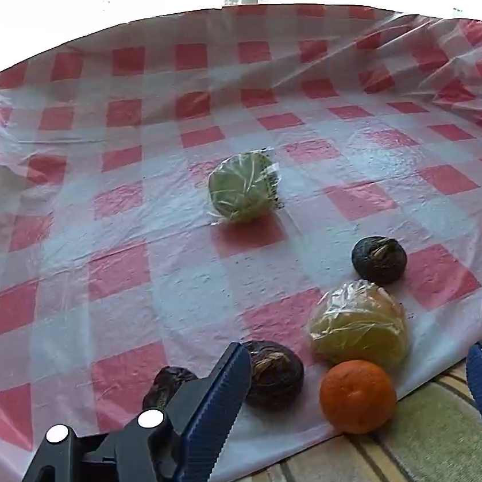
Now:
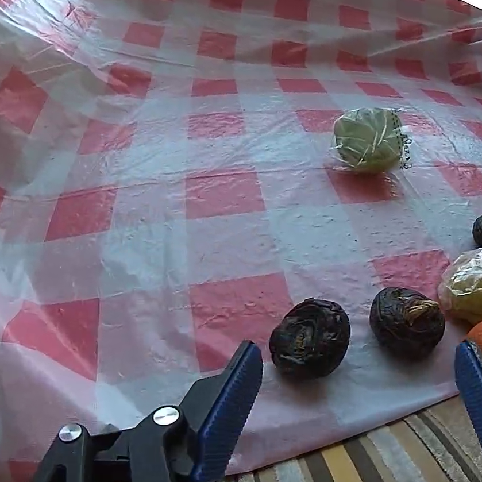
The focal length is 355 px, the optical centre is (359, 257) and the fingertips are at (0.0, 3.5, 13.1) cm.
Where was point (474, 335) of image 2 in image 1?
[325, 382]
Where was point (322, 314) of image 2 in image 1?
[170, 381]
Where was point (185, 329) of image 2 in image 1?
[88, 402]
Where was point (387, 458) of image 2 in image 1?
out of view
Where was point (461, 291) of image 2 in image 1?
[318, 334]
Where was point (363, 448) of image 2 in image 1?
out of view
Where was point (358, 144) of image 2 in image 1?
[230, 195]
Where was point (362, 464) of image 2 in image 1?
out of view
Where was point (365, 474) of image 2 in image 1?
out of view
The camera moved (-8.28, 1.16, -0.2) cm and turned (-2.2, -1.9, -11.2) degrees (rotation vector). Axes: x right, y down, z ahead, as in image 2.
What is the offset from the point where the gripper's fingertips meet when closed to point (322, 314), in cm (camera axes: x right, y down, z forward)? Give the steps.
Match in image 1: (170, 381)
Lens distortion: too large to triangulate
Depth by eye ≈ 16.2 cm
Right of the camera = (x − centre x) × depth / focal length = (322 − 359) × 16.2 / 355 = -1.7 cm
Down from the camera = (y − centre y) × depth / focal length = (314 − 257) × 16.2 / 355 = 2.6 cm
From the fingertips = (right, down, depth) − fingertips = (-1.7, 2.6, 16.2) − (0.0, 3.5, 13.1) = (-1.7, -0.9, 3.1) cm
Between the fingers? no
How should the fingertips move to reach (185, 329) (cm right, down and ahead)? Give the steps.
Match in image 1: (88, 402)
Lens distortion: too large to triangulate
Depth by eye ≈ 16.6 cm
Right of the camera ≈ -9.1 cm
Down from the camera ≈ 3.7 cm
From the fingertips = (right, down, depth) − fingertips = (-9.1, 3.7, 16.6) − (0.0, 3.5, 13.1) = (-9.1, 0.2, 3.5) cm
Between the fingers? no
